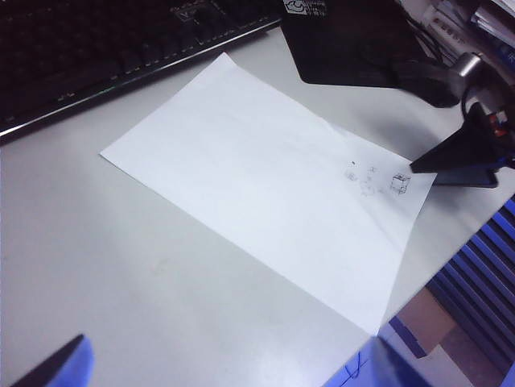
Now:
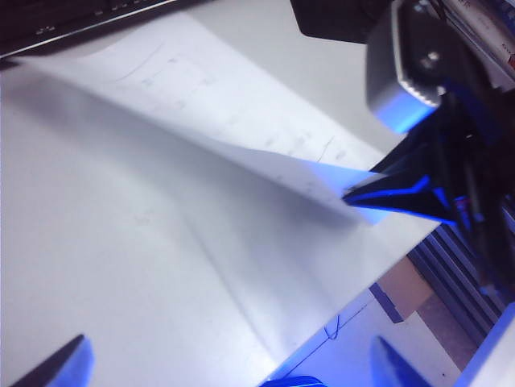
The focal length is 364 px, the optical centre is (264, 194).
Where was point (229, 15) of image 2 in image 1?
[234, 69]
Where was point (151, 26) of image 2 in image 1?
[163, 84]
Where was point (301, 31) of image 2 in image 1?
[302, 79]
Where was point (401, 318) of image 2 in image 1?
[424, 353]
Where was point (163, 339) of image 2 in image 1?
out of view
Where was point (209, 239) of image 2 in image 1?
[221, 285]
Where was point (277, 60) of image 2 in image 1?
[280, 107]
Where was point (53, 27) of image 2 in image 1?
[73, 93]
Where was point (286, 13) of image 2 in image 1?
[288, 63]
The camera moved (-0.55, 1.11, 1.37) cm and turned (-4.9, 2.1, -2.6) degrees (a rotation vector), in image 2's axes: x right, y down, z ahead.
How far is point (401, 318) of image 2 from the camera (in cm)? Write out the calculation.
In image 1: (424, 353)
Lens distortion: small
Corrected for the turn = (424, 353) rotated by (4.9, -2.1, 2.6) degrees = (397, 322)
Shift in x = 397 - 401 = -4 px, too small to triangulate
Depth by eye ≈ 102.8 cm
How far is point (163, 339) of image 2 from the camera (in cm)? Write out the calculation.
In image 1: out of view, so can't triangulate
Depth by eye ≈ 25.1 cm
